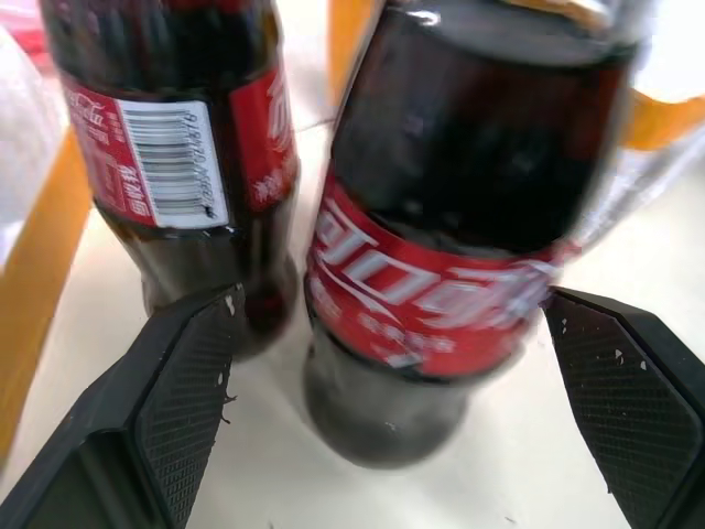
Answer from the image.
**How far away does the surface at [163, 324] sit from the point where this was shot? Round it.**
8 centimetres

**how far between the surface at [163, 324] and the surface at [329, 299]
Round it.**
3 centimetres

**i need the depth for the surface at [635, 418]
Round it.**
7 centimetres

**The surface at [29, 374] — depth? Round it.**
15 centimetres

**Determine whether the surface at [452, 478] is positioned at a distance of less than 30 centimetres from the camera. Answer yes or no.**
yes

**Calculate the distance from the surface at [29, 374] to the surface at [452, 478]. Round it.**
15 centimetres

